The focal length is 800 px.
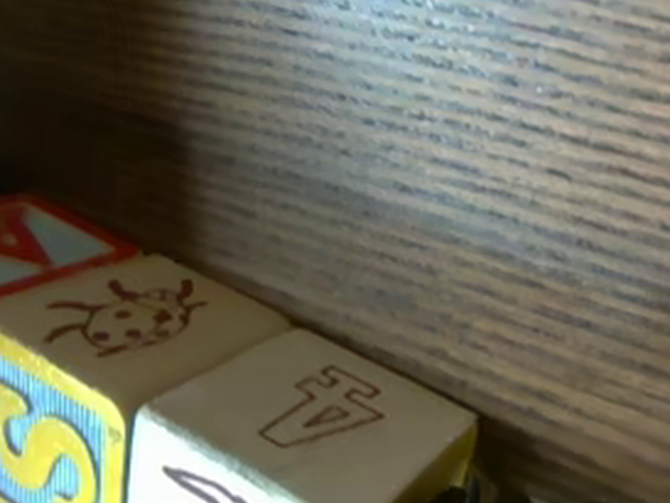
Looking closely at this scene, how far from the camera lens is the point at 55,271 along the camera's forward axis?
12.0 centimetres

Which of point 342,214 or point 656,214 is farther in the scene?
point 342,214

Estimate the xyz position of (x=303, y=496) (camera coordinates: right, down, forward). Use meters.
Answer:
(-0.003, 0.025, 0.084)

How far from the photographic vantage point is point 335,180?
0.105 m

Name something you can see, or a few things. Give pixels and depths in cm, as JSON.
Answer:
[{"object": "plain cube", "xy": [293, 491], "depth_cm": 8.5}]

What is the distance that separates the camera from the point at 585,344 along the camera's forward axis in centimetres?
8.9

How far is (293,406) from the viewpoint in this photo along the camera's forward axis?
0.098 meters

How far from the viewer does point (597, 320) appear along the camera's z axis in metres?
0.087

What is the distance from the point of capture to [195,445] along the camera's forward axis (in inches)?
3.57

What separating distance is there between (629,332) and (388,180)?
0.114 ft

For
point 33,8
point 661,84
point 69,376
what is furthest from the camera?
point 33,8

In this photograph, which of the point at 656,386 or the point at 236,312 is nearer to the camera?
the point at 656,386

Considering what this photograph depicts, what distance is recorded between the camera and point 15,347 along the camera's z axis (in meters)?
0.104

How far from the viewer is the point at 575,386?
91 mm

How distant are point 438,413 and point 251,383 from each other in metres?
0.023

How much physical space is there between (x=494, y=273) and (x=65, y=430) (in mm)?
54

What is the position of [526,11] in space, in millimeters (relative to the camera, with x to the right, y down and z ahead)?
(21, -26, 83)

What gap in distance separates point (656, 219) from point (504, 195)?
0.018m
